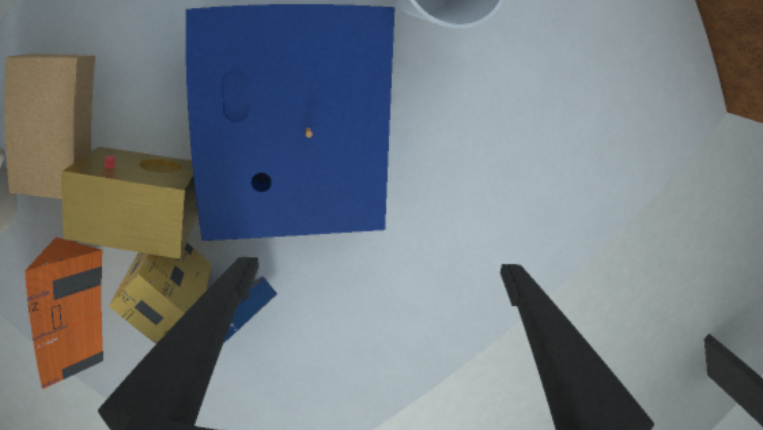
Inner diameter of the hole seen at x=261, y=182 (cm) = 1.6
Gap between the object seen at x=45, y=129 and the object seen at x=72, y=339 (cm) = 5.8
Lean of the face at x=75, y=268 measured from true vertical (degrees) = 38
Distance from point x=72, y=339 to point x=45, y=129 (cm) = 22.0
